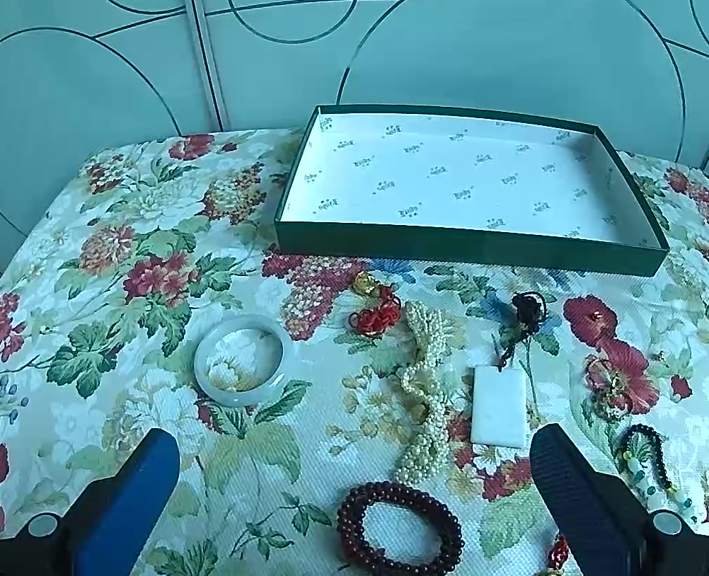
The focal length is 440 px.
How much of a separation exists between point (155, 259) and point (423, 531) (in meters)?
0.31

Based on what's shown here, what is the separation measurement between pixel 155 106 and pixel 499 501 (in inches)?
23.67

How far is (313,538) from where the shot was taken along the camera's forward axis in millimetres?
209

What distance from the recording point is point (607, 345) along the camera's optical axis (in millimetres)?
281

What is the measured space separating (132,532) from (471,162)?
1.438 ft

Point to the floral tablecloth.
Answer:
(124, 277)

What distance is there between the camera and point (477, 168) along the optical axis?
425mm

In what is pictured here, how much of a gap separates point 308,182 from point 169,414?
0.25m

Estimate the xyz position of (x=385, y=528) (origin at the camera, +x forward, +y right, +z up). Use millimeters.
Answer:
(212, 17, -132)

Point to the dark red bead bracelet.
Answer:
(400, 536)

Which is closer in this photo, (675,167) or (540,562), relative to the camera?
(540,562)

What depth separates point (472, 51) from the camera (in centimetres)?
44.4

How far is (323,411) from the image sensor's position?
0.858 ft

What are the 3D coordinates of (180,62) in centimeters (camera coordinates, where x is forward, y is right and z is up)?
(47.2, -22.1, 29.2)

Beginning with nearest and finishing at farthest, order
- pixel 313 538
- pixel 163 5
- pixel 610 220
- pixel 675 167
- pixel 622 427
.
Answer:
pixel 313 538, pixel 622 427, pixel 610 220, pixel 163 5, pixel 675 167

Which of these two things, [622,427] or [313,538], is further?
[622,427]

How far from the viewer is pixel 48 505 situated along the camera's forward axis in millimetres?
214

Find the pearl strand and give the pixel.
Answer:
(424,398)

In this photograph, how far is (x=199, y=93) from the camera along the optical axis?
20.00 inches

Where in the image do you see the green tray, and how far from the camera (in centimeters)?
[463, 249], 32.7 centimeters

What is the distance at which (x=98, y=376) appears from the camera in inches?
11.15
